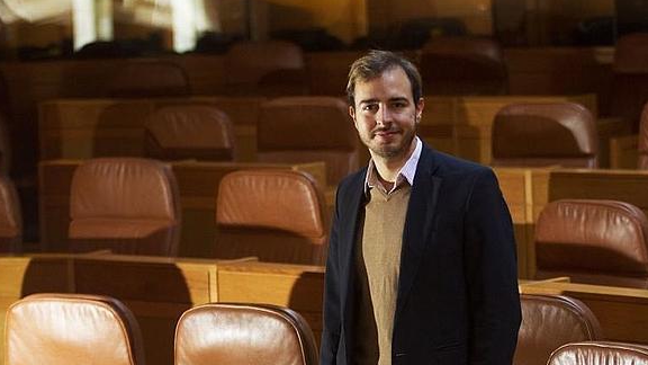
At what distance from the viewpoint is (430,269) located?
3.82m

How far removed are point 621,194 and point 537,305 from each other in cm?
399

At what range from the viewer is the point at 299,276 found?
6.56 metres

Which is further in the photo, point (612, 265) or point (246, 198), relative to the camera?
point (246, 198)

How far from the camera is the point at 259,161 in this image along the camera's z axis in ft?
37.6

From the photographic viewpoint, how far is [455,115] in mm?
12587

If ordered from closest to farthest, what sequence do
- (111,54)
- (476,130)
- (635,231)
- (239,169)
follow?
1. (635,231)
2. (239,169)
3. (476,130)
4. (111,54)

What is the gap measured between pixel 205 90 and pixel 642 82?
3227 millimetres

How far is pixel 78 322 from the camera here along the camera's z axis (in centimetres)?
543

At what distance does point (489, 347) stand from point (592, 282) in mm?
3207

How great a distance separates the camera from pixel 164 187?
8.67 meters

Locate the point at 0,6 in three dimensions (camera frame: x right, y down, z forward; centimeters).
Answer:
(-195, -106, 1435)

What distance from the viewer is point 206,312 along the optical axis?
505cm

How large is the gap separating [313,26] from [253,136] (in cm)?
258

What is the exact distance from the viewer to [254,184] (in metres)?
8.24

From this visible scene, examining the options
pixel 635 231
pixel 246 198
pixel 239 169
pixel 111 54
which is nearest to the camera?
pixel 635 231

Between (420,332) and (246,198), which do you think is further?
(246,198)

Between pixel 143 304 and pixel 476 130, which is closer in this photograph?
pixel 143 304

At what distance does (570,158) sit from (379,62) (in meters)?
6.53

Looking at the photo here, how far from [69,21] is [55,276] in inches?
306

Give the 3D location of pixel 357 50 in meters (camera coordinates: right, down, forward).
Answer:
(0.21, -0.86, 15.40)

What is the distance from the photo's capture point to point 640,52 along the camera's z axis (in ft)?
44.9

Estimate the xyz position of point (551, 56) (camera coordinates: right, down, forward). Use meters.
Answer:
(1.39, -0.77, 14.51)
